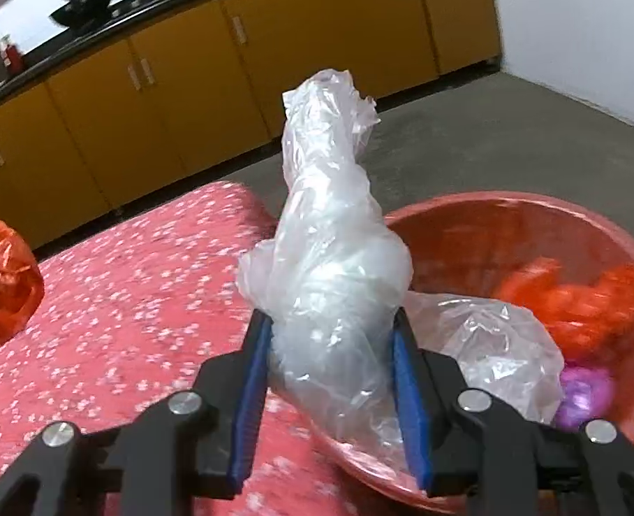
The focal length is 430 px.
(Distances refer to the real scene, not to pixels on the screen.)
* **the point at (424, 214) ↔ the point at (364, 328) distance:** 27.9 centimeters
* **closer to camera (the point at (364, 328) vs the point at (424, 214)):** the point at (364, 328)
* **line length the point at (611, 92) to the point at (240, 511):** 156.2 centimeters
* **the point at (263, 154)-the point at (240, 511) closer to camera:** the point at (240, 511)
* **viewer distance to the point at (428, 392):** 8.0 centimeters
